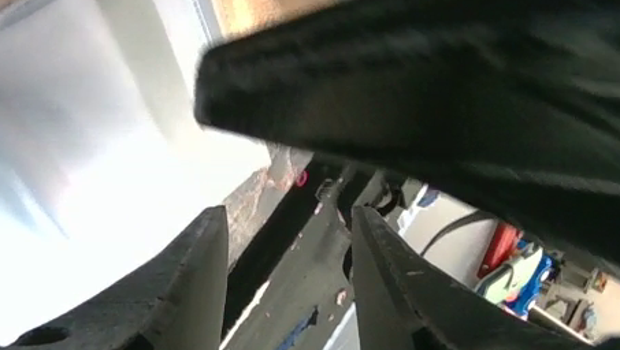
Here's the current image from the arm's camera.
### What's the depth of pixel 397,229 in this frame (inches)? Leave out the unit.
15.5

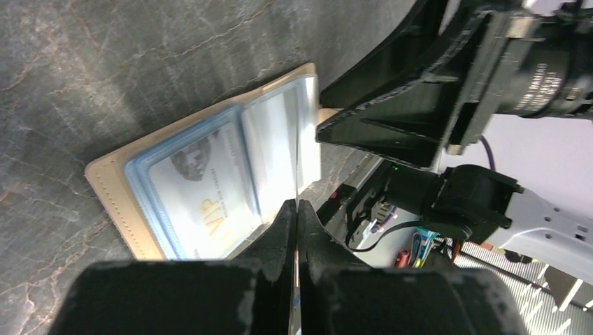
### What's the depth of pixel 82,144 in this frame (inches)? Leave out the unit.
4.9

